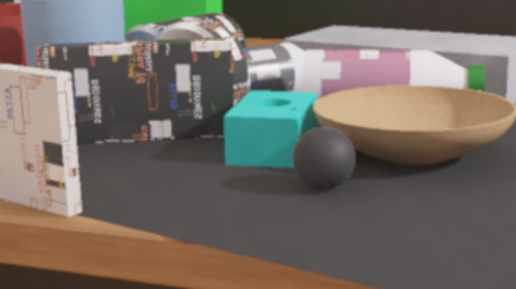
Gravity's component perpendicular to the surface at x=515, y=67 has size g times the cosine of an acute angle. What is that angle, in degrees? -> 90
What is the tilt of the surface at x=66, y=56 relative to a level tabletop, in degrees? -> 89
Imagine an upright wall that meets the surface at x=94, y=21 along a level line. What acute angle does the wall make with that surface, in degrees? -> 1
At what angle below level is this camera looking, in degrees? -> 16
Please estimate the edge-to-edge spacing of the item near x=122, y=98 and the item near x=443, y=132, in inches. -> 2.8
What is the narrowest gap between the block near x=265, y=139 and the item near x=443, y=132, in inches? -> 0.2
